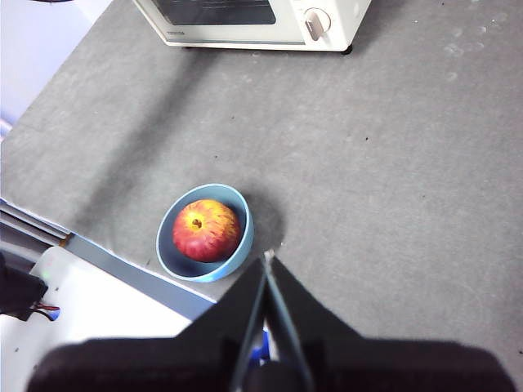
For the blue bowl at x=182, y=267 to be centred across the width of the image, it must move to the right.
The translation of the apple at x=206, y=228 that puts it where the blue bowl at x=182, y=267 is, in camera coordinates, is 3.1 centimeters to the left, 4.8 centimeters down and 2.2 centimeters forward.
